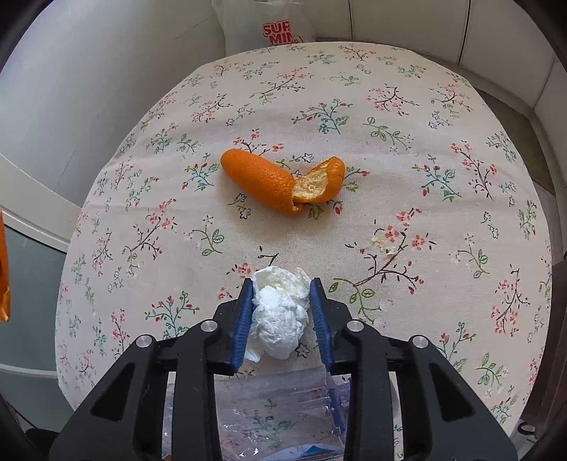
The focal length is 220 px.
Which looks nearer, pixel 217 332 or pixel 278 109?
pixel 217 332

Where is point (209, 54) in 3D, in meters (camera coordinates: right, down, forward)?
(-0.234, -0.559, 0.491)

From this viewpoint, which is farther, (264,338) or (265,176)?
(265,176)

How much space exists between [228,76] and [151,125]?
13.3 centimetres

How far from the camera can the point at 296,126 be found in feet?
0.595

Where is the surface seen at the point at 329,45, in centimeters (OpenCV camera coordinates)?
(6.7, -27.4, 23.0)

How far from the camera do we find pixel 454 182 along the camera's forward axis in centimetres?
13.1

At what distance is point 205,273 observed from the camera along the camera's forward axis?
0.504ft

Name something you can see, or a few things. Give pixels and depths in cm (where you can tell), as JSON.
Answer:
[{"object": "table", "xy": [443, 89], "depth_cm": 16.7}, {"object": "clear wrapper", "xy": [284, 408]}]

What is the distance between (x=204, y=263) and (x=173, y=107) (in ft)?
0.812

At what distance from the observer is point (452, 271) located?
11.4 cm

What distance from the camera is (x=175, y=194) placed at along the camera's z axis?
187 millimetres

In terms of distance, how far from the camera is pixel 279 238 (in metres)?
0.150

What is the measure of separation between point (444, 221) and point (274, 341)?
0.137 meters

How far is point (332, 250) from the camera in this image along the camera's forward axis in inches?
5.47

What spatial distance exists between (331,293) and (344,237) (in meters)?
0.038

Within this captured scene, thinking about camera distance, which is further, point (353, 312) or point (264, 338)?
point (353, 312)

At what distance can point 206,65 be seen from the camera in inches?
11.46
